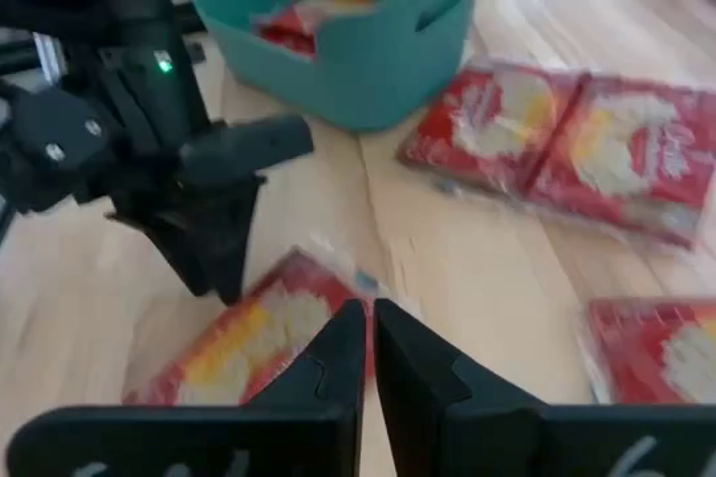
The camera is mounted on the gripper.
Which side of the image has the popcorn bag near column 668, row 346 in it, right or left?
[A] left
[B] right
B

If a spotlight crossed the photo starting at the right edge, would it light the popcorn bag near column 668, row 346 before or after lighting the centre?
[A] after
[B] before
B

